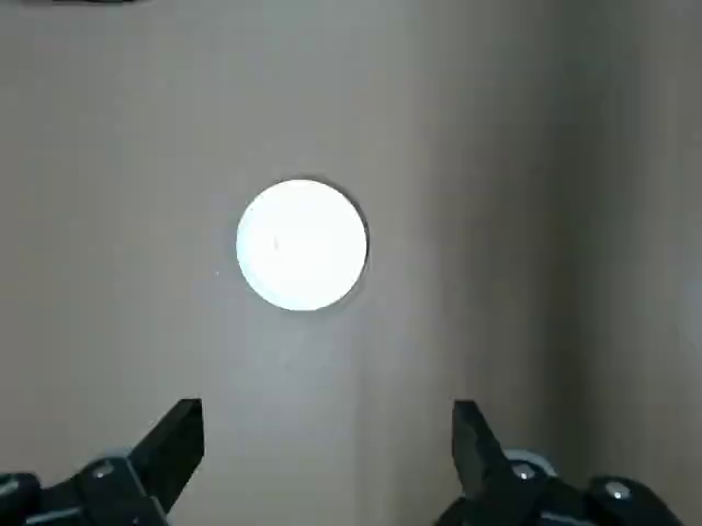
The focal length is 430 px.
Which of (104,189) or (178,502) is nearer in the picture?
(104,189)

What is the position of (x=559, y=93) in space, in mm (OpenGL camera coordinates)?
(287, 244, -585)

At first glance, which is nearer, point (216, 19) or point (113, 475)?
point (113, 475)

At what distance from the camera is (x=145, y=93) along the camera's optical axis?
0.608 metres

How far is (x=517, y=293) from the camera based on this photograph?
613mm

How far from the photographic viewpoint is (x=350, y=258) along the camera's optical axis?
0.616m

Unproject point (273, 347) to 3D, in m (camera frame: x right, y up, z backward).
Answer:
(-0.118, -0.118, -0.637)

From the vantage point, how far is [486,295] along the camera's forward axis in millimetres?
616

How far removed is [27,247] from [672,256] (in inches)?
37.21

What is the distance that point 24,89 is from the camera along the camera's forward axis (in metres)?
0.615

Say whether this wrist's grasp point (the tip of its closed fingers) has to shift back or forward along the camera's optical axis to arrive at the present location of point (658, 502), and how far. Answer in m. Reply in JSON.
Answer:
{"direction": "back", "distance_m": 0.069}

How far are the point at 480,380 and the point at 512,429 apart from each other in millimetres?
89

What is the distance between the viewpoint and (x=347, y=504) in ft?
2.150

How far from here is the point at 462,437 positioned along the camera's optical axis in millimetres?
127

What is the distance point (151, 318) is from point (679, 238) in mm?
775

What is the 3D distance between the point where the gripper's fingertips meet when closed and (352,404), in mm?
508

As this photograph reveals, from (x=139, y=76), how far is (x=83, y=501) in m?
0.662

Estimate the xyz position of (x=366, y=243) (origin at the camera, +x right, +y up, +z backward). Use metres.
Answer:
(0.020, 0.037, -0.617)

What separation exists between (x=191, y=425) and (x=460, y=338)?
1.756 ft

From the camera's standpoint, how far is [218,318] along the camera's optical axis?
63.6 centimetres

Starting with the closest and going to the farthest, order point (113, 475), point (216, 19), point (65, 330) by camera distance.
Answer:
point (113, 475) → point (216, 19) → point (65, 330)

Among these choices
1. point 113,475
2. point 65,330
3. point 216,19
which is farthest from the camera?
point 65,330

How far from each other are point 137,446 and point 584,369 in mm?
653

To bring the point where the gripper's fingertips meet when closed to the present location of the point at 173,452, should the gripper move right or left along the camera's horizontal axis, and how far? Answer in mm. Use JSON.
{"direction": "left", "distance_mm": 42}

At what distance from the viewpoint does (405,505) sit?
0.651 meters

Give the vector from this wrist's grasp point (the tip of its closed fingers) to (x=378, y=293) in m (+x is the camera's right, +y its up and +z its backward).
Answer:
(0.046, 0.016, -0.466)

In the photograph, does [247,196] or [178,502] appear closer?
[247,196]
